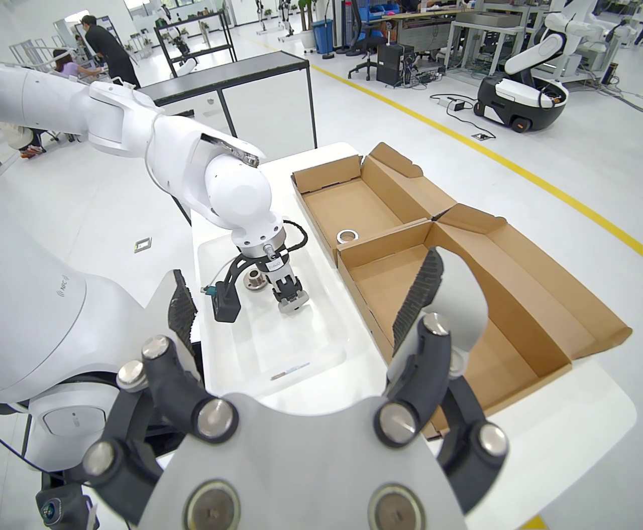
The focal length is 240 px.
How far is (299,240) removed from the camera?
59.0 centimetres

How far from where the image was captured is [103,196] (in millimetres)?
2236

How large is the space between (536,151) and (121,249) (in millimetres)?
3295

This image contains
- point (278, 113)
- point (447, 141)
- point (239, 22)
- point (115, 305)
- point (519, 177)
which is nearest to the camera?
point (115, 305)

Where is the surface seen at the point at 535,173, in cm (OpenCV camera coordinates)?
(167.1, -59.4, 167.2)

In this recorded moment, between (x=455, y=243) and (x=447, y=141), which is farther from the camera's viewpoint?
(x=447, y=141)

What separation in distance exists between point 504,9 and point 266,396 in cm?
477.3

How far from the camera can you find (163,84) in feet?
3.454

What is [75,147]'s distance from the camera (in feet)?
11.135

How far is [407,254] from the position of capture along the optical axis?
1.732ft

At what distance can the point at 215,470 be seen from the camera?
0.158 feet

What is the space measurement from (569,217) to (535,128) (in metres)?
1.206

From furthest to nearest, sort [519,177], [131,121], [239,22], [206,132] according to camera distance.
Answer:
[239,22], [519,177], [131,121], [206,132]

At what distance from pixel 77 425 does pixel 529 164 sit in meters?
2.688

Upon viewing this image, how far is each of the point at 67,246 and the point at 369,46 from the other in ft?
14.688

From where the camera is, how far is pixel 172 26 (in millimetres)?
3066

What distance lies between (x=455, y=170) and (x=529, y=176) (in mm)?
517

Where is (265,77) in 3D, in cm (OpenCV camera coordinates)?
(-17.6, -69.3, 93.1)

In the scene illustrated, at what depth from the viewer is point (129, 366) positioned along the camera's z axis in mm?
73

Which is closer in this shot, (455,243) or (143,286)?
(455,243)

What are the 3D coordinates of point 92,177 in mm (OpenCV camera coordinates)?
(-2367, -829, 2551)

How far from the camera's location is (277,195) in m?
0.723

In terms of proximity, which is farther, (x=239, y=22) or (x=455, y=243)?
(x=239, y=22)
